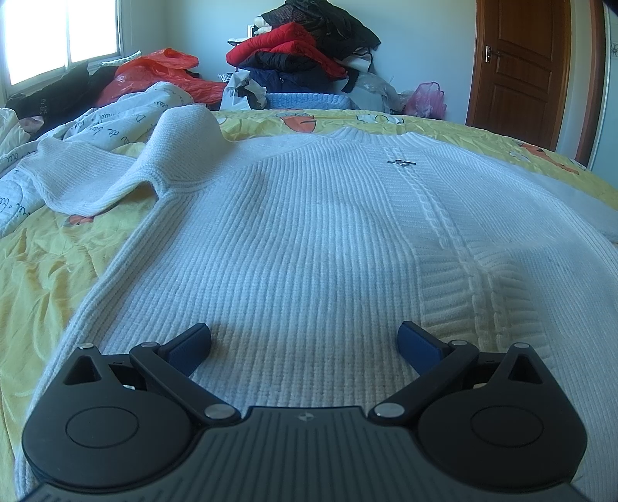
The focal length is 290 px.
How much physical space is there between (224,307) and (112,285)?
0.242 ft

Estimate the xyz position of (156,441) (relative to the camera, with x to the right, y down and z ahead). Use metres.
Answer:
(-0.031, 0.039, 0.045)

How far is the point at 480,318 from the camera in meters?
0.14

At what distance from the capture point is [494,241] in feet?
0.68

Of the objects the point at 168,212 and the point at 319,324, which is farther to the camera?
the point at 168,212

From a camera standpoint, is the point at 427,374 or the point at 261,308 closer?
the point at 427,374

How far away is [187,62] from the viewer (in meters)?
0.65

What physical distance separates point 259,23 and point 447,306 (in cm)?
205.3

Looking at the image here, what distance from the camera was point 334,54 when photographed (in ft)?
4.63

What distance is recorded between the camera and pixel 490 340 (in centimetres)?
13.2

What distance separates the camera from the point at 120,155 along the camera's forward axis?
0.34 m

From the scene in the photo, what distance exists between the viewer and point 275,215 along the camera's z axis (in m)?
0.23

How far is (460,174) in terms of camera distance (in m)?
0.32

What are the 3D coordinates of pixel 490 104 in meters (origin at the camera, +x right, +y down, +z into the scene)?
(1.419, -1.164, 1.633)

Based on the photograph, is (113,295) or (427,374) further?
(113,295)

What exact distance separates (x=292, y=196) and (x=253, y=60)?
1536 mm

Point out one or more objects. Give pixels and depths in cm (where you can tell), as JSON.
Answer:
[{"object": "white ribbed knit sweater", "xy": [317, 239], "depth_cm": 20.1}, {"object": "printed quilt", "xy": [96, 120], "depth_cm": 41.0}, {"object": "red bag", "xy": [162, 70], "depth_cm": 66.7}, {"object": "yellow bedspread", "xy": [46, 270]}, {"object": "brown door", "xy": [518, 62]}]

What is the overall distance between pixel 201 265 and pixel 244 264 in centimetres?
2.9
